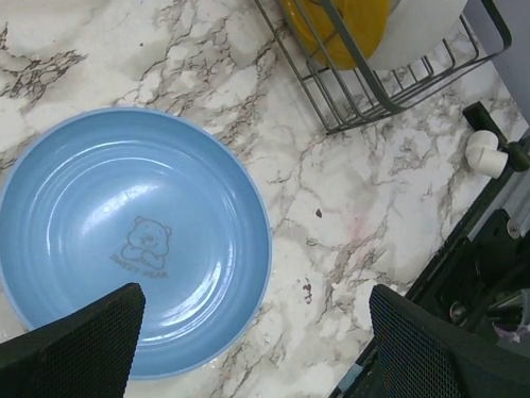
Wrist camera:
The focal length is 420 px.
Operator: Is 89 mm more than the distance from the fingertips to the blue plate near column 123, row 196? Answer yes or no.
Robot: no
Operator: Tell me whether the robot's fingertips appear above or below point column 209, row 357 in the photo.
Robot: above
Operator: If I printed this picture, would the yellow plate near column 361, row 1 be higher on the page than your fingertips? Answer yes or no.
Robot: yes
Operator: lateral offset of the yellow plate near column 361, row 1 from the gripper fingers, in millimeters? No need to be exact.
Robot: right by 83
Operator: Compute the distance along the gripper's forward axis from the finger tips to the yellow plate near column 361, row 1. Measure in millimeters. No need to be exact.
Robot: 306
